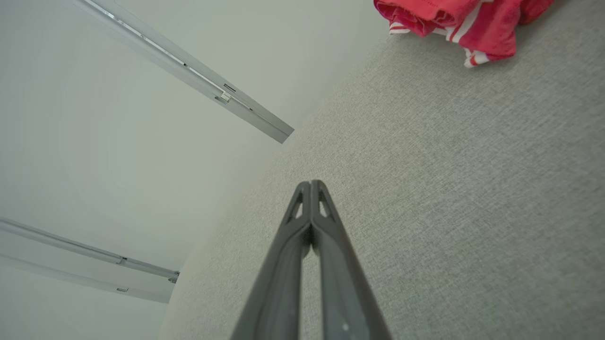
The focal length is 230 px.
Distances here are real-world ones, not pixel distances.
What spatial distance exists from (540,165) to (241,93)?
27.08 inches

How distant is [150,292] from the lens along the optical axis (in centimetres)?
97.6

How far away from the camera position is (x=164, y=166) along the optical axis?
82.9 cm

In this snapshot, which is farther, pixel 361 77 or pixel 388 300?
pixel 361 77

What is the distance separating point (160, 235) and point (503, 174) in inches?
48.04

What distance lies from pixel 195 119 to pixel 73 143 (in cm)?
42.3

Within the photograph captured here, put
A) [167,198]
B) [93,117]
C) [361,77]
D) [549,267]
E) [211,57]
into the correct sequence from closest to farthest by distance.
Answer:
[549,267], [361,77], [211,57], [93,117], [167,198]

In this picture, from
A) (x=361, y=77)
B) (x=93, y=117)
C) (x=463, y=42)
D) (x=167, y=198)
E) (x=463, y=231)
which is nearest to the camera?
(x=463, y=231)

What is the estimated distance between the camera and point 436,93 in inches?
7.83

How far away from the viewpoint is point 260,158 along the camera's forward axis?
842mm

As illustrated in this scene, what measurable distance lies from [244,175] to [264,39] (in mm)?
469

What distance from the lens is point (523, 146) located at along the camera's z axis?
0.133m

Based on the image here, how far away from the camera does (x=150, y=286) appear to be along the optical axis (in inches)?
41.73

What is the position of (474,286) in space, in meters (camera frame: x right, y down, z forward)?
(0.094, 0.064, 0.123)

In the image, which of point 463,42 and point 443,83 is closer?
point 463,42

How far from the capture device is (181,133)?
0.760 m

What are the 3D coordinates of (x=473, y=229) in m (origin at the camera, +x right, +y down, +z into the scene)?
(0.101, 0.036, 0.134)

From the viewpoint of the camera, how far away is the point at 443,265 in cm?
13.8

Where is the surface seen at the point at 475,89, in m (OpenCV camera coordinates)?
(0.131, -0.059, 0.172)

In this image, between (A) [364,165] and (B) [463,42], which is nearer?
(B) [463,42]

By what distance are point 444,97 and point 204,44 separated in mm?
623

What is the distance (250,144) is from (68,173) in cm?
67.0

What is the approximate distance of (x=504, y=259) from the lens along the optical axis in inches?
4.66
